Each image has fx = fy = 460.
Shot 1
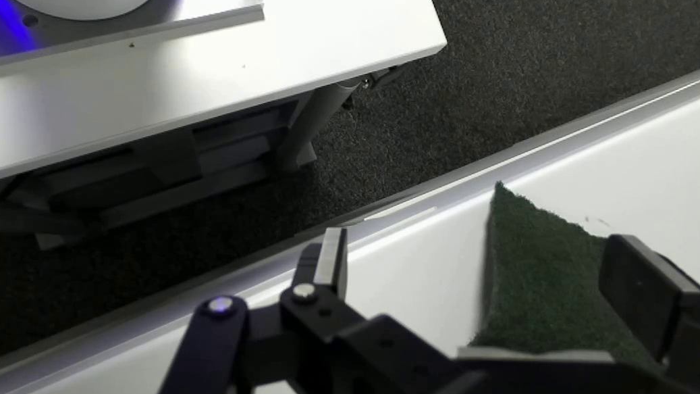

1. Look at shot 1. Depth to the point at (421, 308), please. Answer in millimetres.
245 mm.
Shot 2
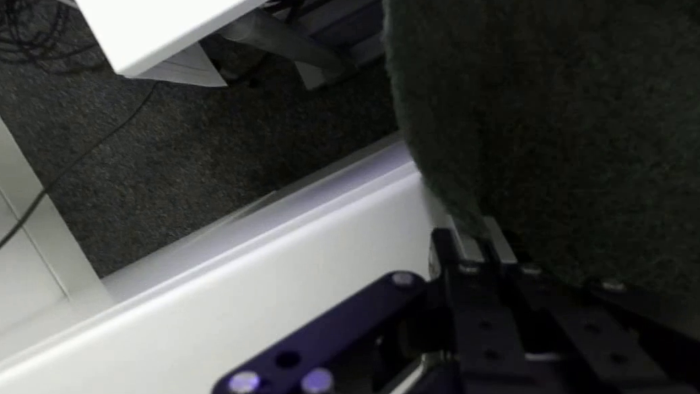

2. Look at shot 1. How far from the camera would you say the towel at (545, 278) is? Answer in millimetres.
233 mm.
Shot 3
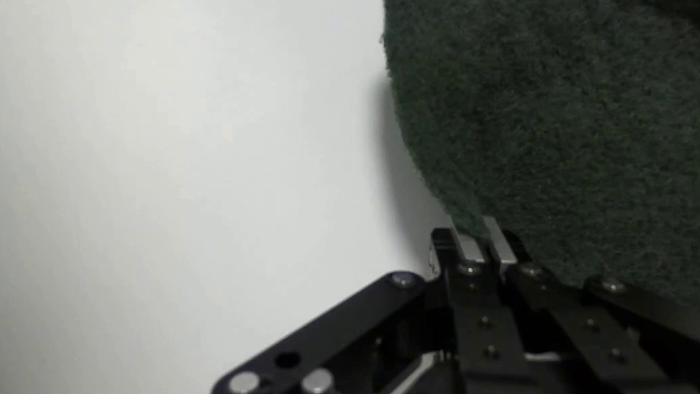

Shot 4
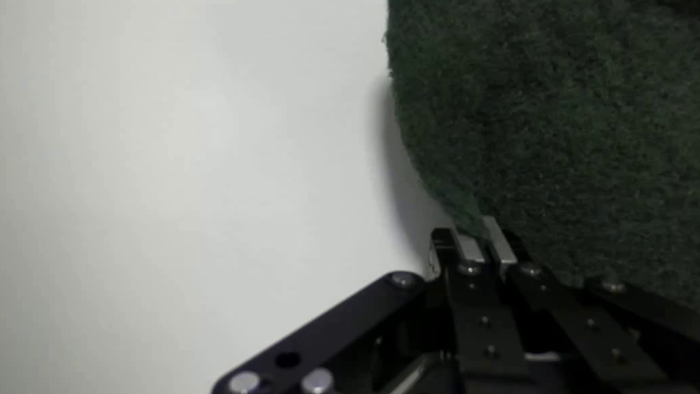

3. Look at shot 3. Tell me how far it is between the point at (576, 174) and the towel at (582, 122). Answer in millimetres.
18 mm.
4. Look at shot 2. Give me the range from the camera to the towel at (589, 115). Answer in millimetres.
159 mm.
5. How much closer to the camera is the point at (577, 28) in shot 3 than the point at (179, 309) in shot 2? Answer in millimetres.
43 mm.
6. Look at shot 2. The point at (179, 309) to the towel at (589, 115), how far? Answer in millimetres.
176 mm.
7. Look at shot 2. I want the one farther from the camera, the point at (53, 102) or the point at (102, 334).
The point at (53, 102).
